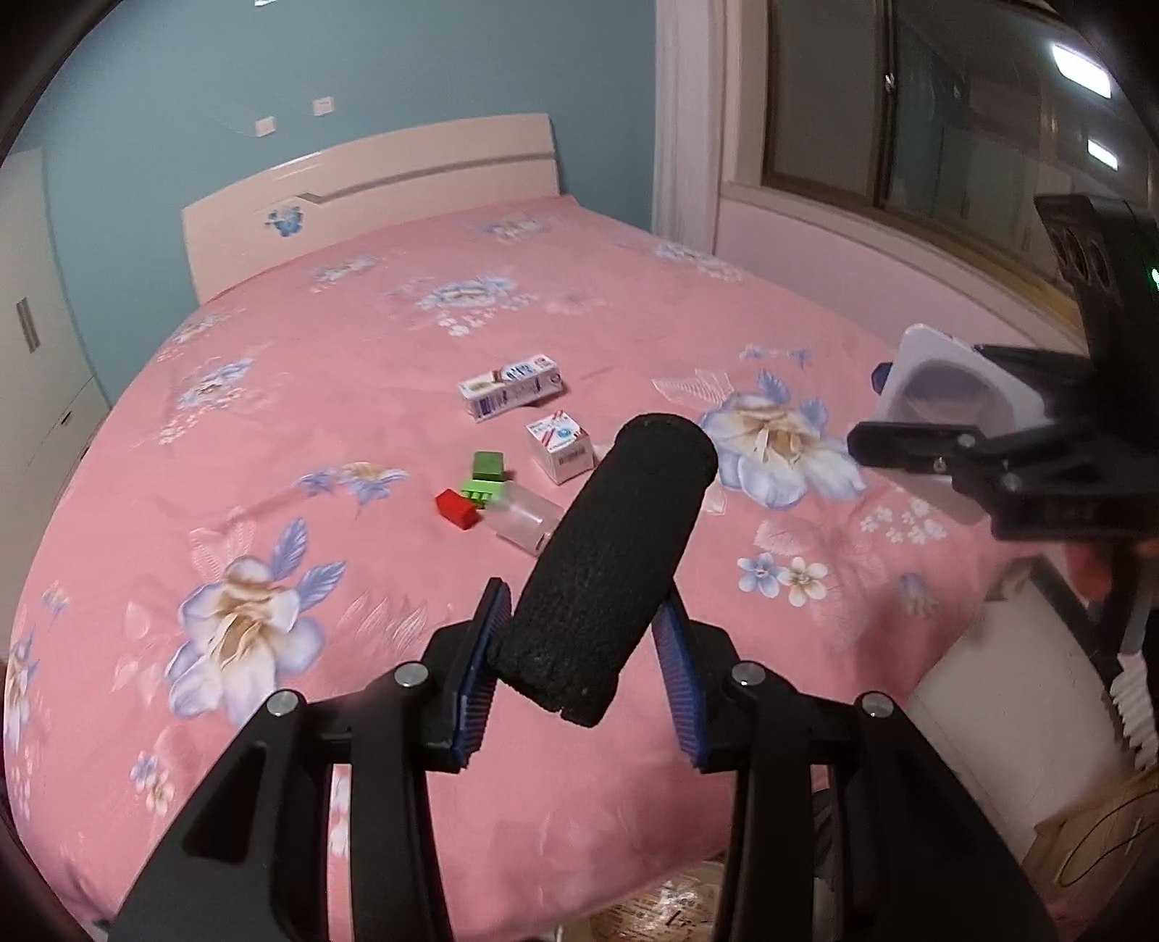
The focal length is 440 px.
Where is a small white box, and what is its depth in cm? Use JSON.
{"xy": [561, 446], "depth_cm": 42.1}
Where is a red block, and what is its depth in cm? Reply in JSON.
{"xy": [455, 508], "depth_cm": 40.3}
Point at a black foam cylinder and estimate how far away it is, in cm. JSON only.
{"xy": [615, 557], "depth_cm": 9.8}
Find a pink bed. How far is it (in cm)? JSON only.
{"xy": [363, 405], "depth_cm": 56.1}
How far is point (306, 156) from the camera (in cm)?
122.8
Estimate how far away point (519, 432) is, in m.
0.505
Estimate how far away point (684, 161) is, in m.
1.630
